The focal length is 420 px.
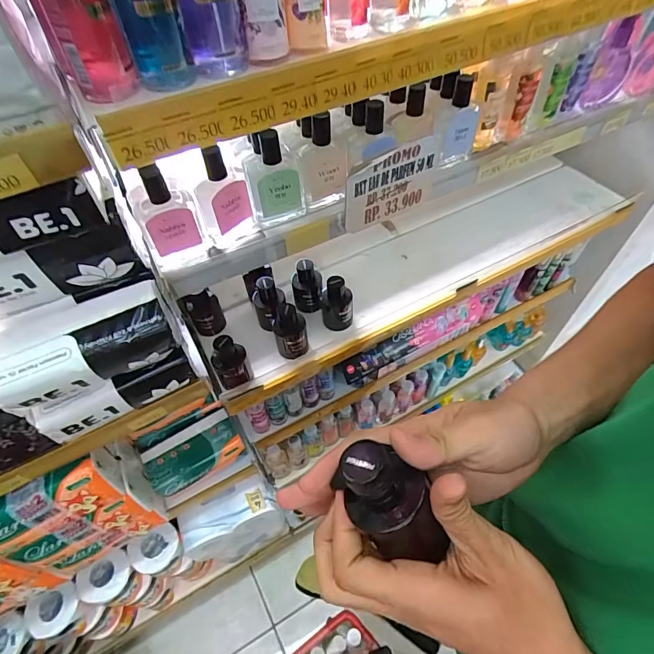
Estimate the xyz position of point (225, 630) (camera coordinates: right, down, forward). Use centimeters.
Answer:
(-26.8, 80.2, 111.4)

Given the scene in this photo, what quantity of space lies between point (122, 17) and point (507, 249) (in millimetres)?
693

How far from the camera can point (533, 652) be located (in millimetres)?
221

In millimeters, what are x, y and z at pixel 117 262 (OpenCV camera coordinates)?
(-219, -67, 441)

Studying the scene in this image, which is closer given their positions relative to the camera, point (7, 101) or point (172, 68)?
point (7, 101)

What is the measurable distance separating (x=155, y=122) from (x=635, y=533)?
1.318 ft

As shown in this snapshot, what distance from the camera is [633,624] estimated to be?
0.220 meters

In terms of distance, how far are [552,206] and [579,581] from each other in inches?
31.76

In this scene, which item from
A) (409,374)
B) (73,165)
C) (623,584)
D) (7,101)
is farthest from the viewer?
(409,374)

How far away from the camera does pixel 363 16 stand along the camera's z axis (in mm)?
381

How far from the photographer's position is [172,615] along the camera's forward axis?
110.0 centimetres

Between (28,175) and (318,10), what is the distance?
26.4 cm

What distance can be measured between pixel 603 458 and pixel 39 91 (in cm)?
44.8

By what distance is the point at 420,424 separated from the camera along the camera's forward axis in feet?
0.946

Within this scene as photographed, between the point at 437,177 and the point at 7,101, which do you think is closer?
the point at 7,101

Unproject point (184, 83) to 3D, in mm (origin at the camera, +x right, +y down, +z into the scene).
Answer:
(-117, -200, 346)

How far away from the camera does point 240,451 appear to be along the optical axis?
83.7cm

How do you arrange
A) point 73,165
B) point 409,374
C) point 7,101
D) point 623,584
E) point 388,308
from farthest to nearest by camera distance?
point 409,374
point 388,308
point 73,165
point 7,101
point 623,584

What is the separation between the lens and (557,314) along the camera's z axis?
1181 millimetres

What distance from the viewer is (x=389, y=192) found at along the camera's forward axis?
20.22 inches

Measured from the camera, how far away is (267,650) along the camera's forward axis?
1111 millimetres

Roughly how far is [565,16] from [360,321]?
17.94 inches
